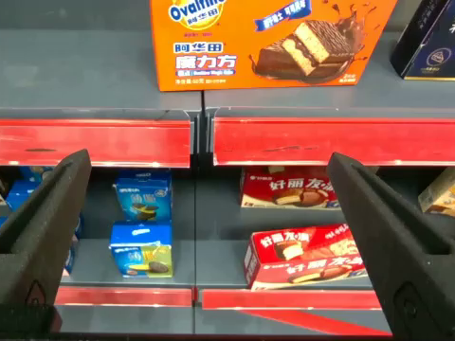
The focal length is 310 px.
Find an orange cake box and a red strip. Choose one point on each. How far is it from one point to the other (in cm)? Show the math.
Orange cake box: pixel (266, 43), depth ≈ 24.0 cm
Red strip: pixel (39, 142), depth ≈ 25.9 cm
Difference across the image ≈ 19.9 cm
Depth difference = 25.9 - 24.0 = 1.9 cm
Total distance = sqrt(difference across the image^2 + depth difference^2) = sqrt(19.9^2 + 1.9^2) = 20.0 cm
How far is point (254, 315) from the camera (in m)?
0.60
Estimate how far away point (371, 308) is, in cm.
58.2
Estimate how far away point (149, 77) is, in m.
0.28
